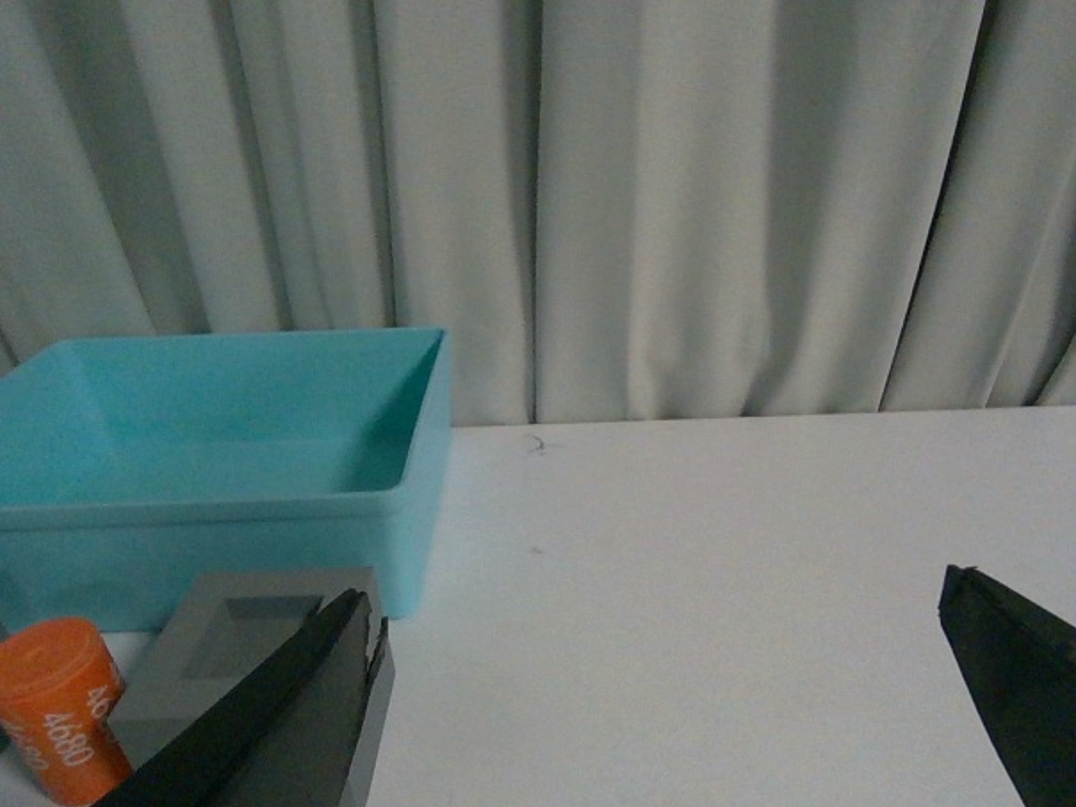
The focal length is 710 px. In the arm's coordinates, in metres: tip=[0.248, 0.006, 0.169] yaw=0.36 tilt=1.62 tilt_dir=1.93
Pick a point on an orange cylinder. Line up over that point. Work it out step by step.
Orange cylinder: pixel (61, 684)
Going straight down, the gripper lands: below the picture
Error right in the picture ≈ -0.236 m
Error up in the picture ≈ 0.143 m
Picture right, in the arm's axes = (cos(yaw), sin(yaw)) = (cos(0.36), sin(0.36)) = (0.936, 0.352)
Picture up, in the arm's axes = (-sin(yaw), cos(yaw)) = (-0.352, 0.936)
Move = error right × picture right + error up × picture up = -0.236 × (0.936, 0.352) + 0.143 × (-0.352, 0.936) = (-0.271, 0.051) m
Goal = tip + move = (0.248, 0.006) + (-0.271, 0.051) = (-0.023, 0.057) m
Length of the move = √((-0.271)² + 0.051²) = 0.276 m
Lined up before the move (within 0.02 m)? 0.276 ≥ 0.02, so no
